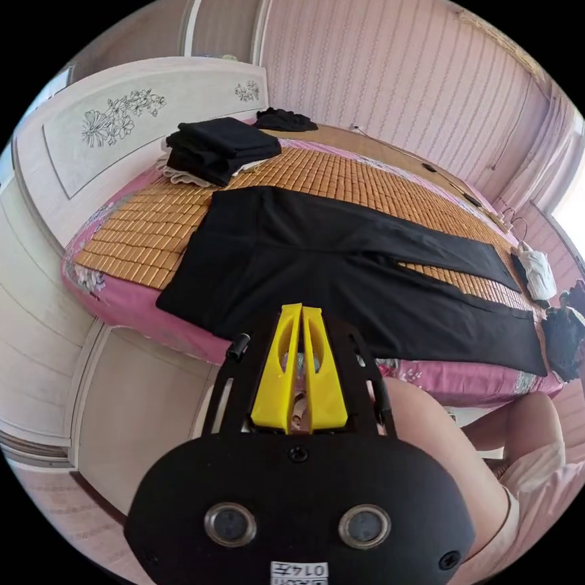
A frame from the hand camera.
As for the bed near (142, 224) and pixel (305, 140), the farther away is pixel (305, 140).
As for pixel (233, 380) and pixel (460, 263), the farther away is pixel (460, 263).
As for pixel (271, 420) and pixel (328, 303), the farther away is pixel (328, 303).
As for pixel (434, 296) and pixel (468, 284), the farther away is pixel (468, 284).
